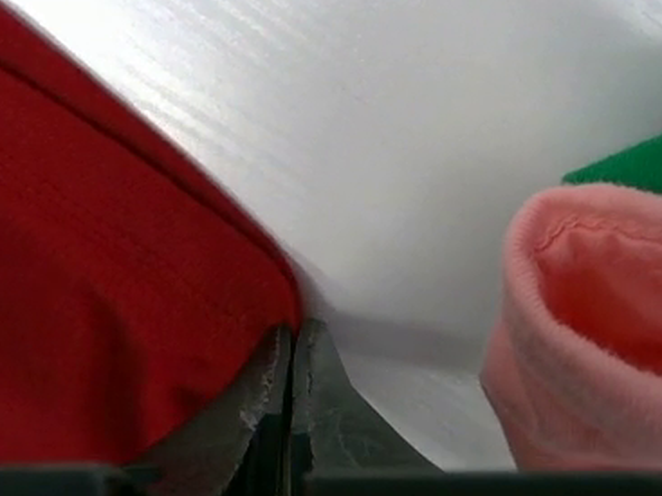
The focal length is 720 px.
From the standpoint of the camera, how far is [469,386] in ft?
0.492

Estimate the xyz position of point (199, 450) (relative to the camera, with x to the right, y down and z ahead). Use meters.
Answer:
(-0.015, 0.023, 0.082)

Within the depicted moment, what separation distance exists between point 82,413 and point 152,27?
0.270ft

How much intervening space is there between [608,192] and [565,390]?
2.4 cm

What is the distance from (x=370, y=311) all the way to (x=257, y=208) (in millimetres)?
31

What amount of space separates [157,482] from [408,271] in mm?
82

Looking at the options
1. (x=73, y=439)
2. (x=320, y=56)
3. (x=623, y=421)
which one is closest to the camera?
(x=623, y=421)

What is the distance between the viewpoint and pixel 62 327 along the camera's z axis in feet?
0.493

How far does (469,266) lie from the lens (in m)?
0.140

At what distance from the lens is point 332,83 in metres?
0.132

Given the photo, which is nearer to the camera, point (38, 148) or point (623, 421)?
point (623, 421)

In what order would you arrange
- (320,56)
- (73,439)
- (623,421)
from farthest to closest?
(73,439)
(320,56)
(623,421)

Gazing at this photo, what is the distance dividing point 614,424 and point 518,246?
0.023 meters

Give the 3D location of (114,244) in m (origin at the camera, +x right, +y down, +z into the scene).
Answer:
(-0.044, -0.001, 0.146)

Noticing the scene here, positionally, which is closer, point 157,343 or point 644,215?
point 644,215

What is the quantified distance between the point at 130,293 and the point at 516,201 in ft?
0.261

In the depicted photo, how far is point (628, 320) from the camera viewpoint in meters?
0.088

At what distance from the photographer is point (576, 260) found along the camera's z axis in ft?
0.280

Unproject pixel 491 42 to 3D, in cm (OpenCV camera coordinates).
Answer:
(2.8, -3.6, 12.4)

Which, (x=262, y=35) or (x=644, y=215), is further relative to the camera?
(x=262, y=35)

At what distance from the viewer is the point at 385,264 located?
0.143 m

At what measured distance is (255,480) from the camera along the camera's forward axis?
0.071 metres

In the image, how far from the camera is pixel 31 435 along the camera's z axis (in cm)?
15.6
